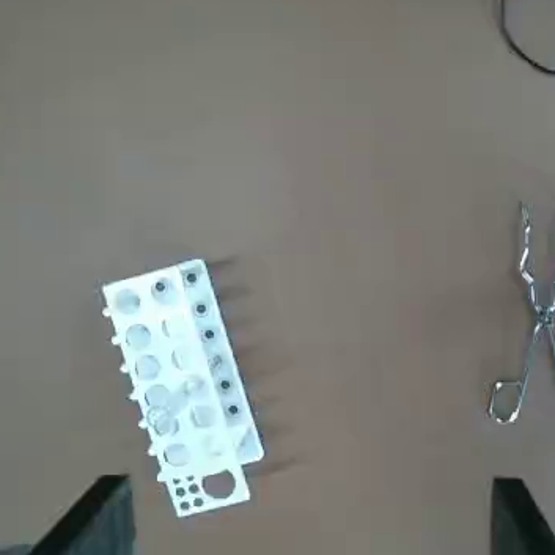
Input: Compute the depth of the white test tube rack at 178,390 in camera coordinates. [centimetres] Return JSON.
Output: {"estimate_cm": 54.2}
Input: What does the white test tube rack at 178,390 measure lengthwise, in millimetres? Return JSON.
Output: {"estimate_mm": 224}
